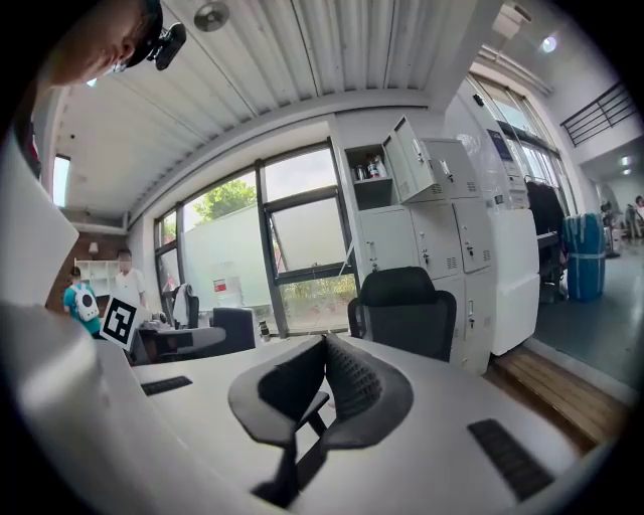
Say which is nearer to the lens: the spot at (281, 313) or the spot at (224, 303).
the spot at (224, 303)
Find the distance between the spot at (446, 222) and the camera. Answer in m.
approx. 0.74m
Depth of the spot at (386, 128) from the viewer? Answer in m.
approx. 1.22m
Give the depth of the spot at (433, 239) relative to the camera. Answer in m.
approx. 0.76m
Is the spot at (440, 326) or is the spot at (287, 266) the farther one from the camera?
the spot at (287, 266)
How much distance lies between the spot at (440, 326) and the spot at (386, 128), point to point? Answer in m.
approx. 1.81m
